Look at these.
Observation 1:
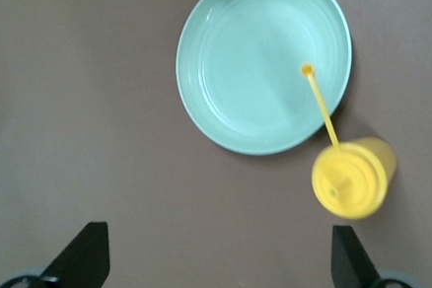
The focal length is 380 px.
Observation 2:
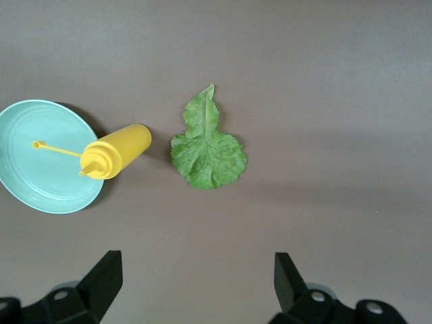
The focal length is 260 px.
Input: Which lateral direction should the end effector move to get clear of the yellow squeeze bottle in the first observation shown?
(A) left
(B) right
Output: (A) left
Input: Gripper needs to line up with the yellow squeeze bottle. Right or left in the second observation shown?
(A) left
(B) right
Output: (A) left
